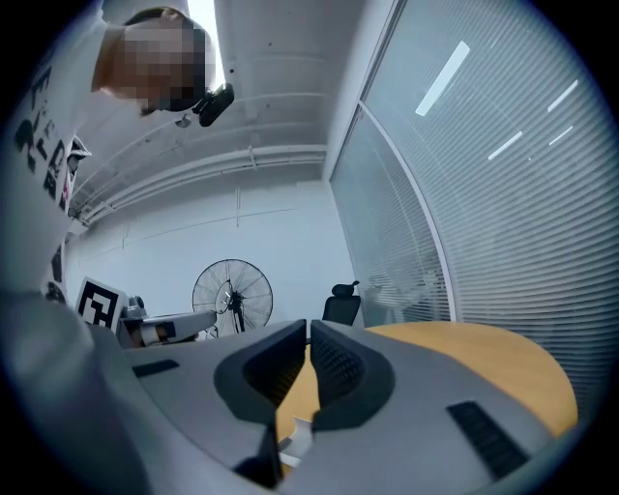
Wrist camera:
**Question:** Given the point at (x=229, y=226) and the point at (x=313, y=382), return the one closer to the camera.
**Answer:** That would be the point at (x=313, y=382).

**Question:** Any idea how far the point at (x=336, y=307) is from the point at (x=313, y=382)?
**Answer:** Around 1.00 meters, point to point.

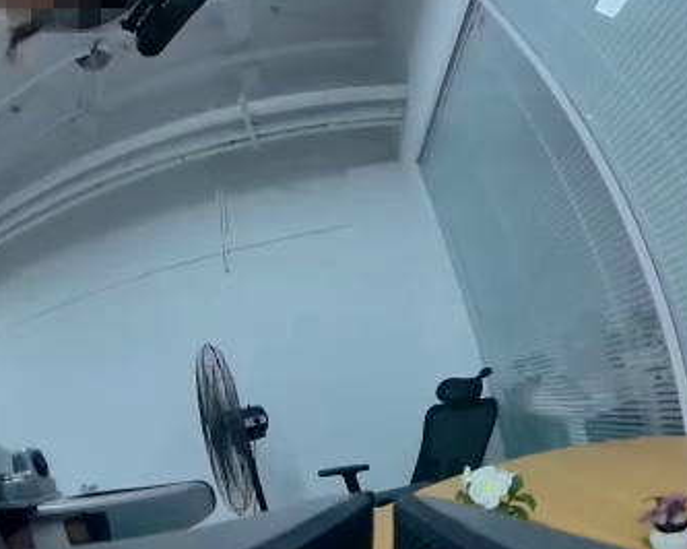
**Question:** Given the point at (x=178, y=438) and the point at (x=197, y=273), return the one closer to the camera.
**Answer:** That would be the point at (x=178, y=438).

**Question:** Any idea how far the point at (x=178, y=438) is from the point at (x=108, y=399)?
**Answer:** Around 0.61 meters, point to point.

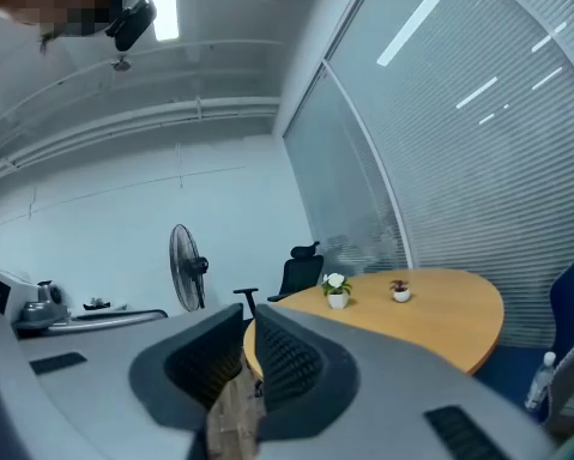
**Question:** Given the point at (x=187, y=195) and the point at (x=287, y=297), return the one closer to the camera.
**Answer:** That would be the point at (x=287, y=297).

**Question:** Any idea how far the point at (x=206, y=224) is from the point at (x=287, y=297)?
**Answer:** Around 1.32 meters, point to point.

